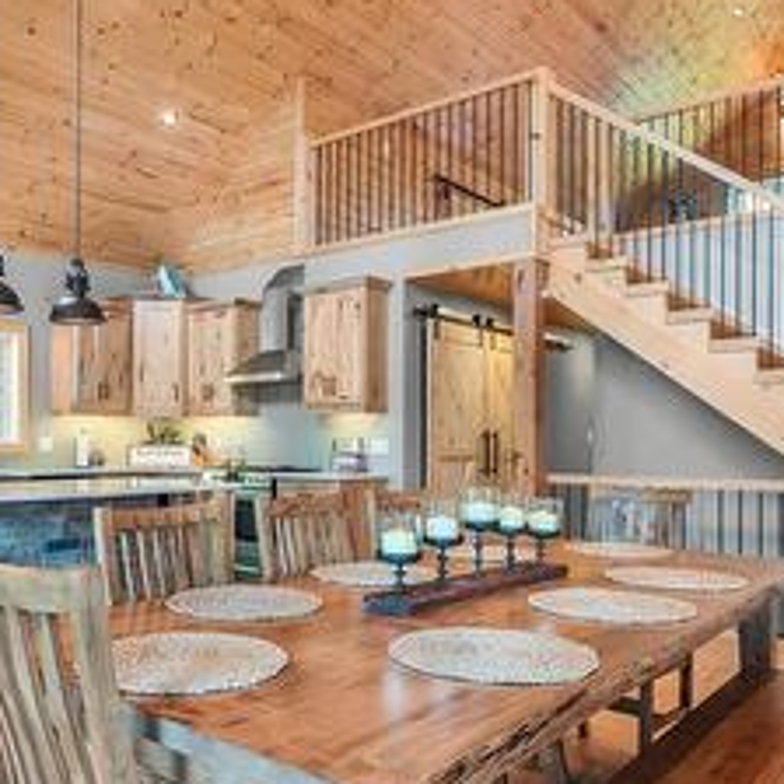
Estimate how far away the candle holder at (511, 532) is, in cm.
222.2
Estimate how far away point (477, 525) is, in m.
2.21
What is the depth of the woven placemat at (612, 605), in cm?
185.7
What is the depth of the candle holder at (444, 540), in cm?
199.1
